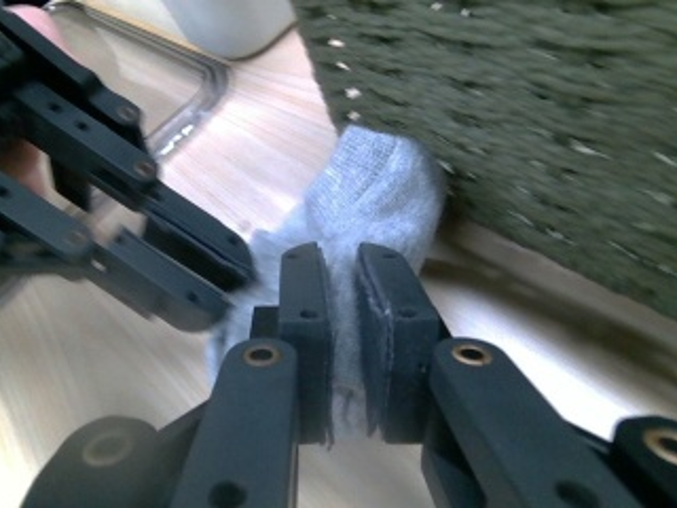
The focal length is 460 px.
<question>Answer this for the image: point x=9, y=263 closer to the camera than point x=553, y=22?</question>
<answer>no</answer>
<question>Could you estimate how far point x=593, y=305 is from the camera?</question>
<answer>The depth of point x=593, y=305 is 13.8 centimetres.</answer>
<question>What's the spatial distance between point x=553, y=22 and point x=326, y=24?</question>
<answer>distance from point x=553, y=22 to point x=326, y=24 is roughly 6.9 centimetres</answer>
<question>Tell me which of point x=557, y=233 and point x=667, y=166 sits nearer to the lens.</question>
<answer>Of the two, point x=557, y=233 and point x=667, y=166, the one nearest the camera is point x=667, y=166.</answer>
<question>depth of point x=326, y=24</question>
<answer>The estimated depth of point x=326, y=24 from the camera is 13.9 centimetres.</answer>
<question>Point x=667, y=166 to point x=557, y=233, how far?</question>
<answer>The real-world distance between point x=667, y=166 and point x=557, y=233 is approximately 4.2 centimetres.</answer>
